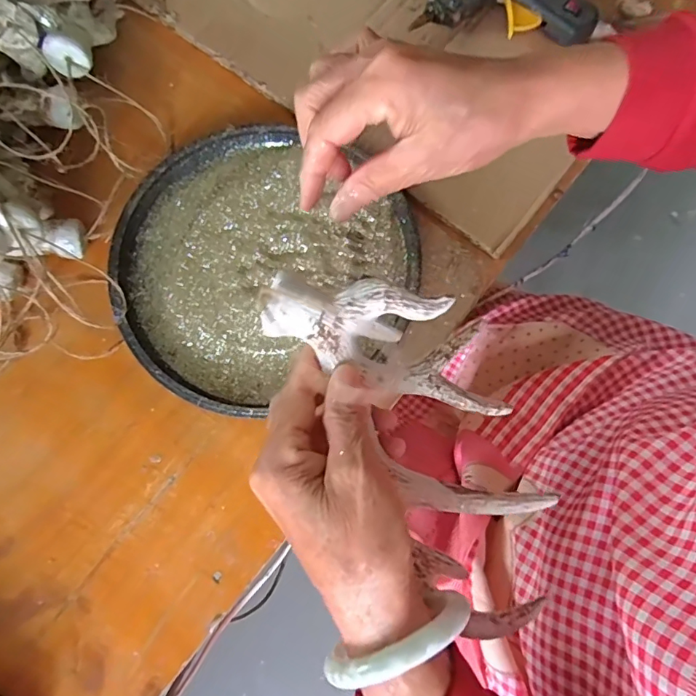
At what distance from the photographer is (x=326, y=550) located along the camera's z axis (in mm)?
207

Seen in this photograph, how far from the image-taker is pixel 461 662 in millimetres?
239

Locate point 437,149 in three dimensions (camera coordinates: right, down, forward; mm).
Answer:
(46, -101, 251)

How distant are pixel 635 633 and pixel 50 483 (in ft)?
1.213

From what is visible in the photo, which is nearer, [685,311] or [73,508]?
[73,508]

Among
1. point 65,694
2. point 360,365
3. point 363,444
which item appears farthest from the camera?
point 65,694

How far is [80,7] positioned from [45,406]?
304 mm

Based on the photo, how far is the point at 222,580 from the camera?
34.1cm

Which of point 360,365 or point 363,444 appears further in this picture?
point 360,365

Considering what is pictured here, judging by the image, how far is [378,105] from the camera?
0.238 meters

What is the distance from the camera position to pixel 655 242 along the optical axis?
112.3 centimetres

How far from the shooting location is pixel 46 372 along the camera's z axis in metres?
0.371

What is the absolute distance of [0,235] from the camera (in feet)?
1.061

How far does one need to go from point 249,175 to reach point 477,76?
21.9cm

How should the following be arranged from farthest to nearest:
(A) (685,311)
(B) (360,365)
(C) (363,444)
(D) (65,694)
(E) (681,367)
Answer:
(A) (685,311) → (E) (681,367) → (D) (65,694) → (B) (360,365) → (C) (363,444)

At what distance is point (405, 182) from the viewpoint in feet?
0.859

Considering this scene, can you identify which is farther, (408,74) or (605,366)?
(605,366)

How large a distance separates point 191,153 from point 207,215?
55mm

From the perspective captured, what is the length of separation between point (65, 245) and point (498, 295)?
386 mm

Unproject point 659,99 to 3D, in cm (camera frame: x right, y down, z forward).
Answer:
(15.6, -12.4, 24.6)

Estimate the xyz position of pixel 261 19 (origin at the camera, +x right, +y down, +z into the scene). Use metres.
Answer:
(-0.078, -0.295, 0.443)

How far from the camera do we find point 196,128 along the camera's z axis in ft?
1.416

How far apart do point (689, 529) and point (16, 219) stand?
42.6 centimetres
